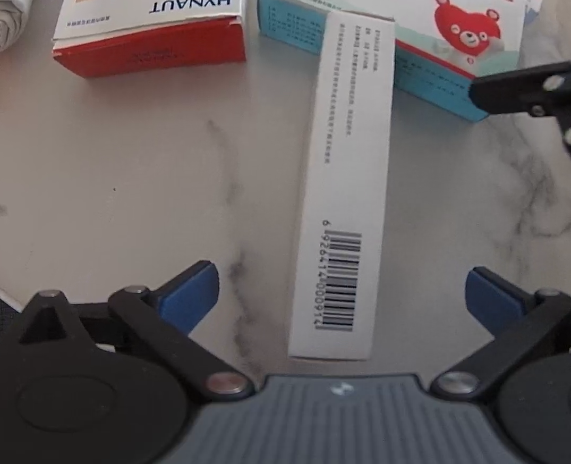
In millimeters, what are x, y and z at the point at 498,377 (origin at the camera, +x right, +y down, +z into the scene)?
(37, 28, 61)

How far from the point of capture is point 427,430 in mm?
52

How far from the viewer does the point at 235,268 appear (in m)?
0.197

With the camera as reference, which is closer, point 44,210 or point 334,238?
point 334,238

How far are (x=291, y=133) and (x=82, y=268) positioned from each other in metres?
0.136

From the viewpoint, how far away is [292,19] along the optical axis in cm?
18.0

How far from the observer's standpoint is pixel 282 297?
7.72 inches

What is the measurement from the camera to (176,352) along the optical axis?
7.6cm

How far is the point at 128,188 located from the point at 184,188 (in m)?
0.032

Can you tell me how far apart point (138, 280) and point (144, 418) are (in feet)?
0.492

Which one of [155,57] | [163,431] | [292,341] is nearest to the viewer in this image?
[163,431]

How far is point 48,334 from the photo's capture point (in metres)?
0.087

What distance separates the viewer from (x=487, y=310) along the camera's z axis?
0.117 m

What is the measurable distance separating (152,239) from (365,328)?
0.118 metres

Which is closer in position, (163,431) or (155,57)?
(163,431)

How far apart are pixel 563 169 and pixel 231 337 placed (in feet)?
0.728

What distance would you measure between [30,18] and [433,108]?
27.7 cm

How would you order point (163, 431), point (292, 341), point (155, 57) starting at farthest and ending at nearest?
point (155, 57), point (292, 341), point (163, 431)

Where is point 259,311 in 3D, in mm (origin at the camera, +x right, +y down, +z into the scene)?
(-14, 40, 196)

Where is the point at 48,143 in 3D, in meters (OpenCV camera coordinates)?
(-0.142, -0.046, 0.199)

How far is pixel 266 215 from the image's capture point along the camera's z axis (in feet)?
0.654

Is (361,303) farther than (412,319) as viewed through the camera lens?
No

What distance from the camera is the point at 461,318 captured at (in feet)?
0.648
